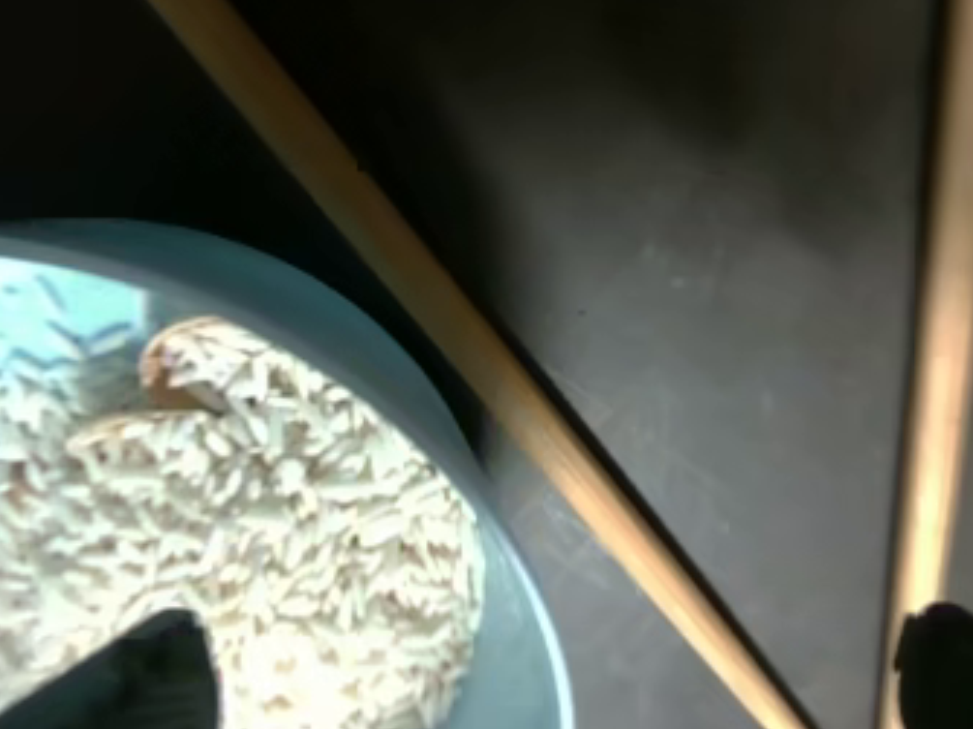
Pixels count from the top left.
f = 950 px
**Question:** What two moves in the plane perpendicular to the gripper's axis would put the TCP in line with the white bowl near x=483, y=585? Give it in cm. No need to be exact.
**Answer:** Move the gripper 1 cm to the left and 3 cm down.

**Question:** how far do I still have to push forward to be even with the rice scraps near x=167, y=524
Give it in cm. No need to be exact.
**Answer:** 4 cm in the pointing direction.

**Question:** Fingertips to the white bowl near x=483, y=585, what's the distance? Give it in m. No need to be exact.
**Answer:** Close to 0.05 m.

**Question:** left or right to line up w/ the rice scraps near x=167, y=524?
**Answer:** Left, judging by the image.

